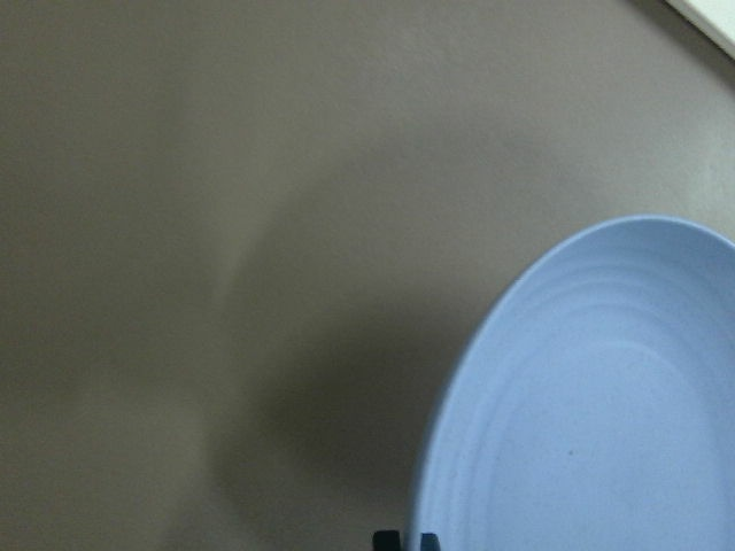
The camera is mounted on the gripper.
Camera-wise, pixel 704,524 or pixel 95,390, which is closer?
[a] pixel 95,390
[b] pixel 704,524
a
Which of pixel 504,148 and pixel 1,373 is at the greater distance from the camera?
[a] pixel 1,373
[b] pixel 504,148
b
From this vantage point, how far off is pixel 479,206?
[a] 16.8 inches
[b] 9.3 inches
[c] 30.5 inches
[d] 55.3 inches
b
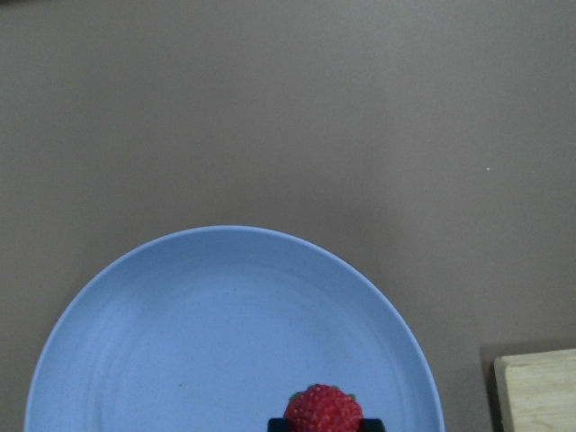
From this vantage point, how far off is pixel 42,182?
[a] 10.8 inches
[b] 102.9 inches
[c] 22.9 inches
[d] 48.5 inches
a
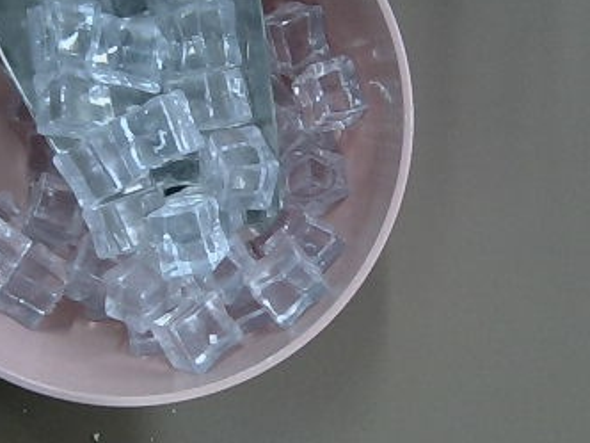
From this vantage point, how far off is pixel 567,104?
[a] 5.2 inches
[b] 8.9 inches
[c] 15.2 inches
c
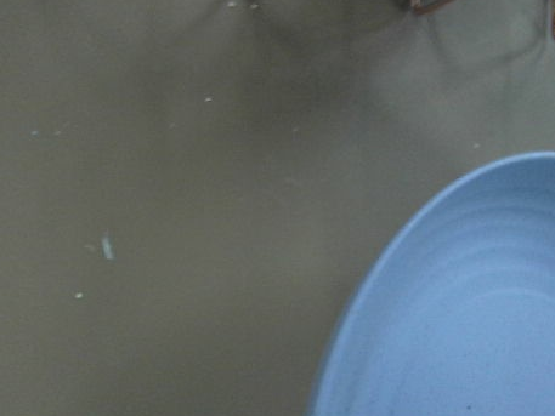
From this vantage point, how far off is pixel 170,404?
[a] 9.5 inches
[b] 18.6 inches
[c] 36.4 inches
a
